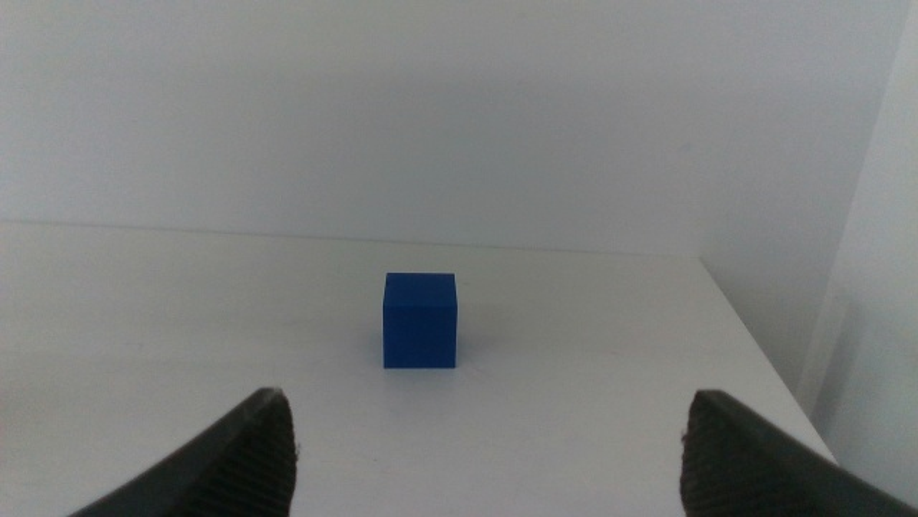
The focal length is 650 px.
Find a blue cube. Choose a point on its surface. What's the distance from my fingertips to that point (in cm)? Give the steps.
Where the fingertips would meet: pixel (489, 437), depth ≈ 11.9 cm
Blue cube: pixel (419, 300), depth ≈ 43.6 cm
Forward = object depth - fingertip depth = 43.6 - 11.9 = 31.7 cm
Right of the fingertips ≈ -2.7 cm
Down from the fingertips ≈ -0.6 cm
Straight-line distance = sqrt(forward^2 + right^2 + down^2) = sqrt(31.7^2 + (-2.7)^2 + (-0.6)^2) = 31.8 cm
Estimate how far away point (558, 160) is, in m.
0.627
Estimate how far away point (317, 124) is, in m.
0.627
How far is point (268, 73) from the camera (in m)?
0.609
